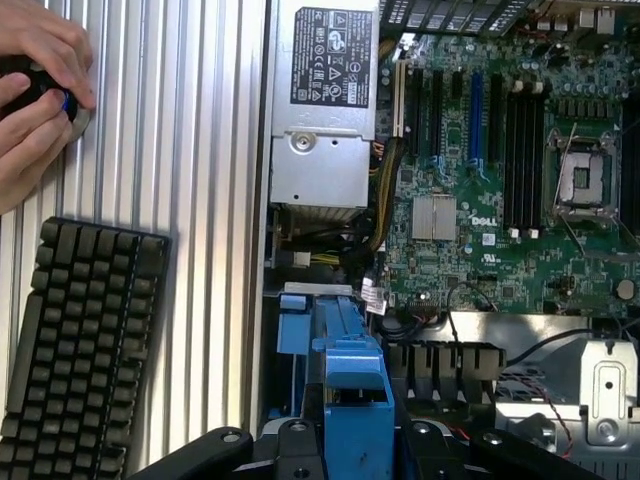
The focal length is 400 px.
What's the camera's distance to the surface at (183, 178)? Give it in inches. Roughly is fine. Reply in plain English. The camera is 16 in from the surface at (183, 178).
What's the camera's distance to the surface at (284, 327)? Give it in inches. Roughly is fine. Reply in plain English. The camera is 10 in from the surface at (284, 327).
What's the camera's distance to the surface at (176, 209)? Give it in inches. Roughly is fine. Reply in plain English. The camera is 16 in from the surface at (176, 209).
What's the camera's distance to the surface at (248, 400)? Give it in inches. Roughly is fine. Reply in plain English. The camera is 9 in from the surface at (248, 400).
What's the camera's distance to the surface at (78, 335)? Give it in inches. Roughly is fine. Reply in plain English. The camera is 15 in from the surface at (78, 335).
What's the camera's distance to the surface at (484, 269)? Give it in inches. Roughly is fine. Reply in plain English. The camera is 16 in from the surface at (484, 269).
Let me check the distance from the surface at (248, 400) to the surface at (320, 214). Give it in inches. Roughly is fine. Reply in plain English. Looks like 5 in.
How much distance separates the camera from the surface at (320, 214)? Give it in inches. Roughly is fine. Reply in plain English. Maybe 11 in.
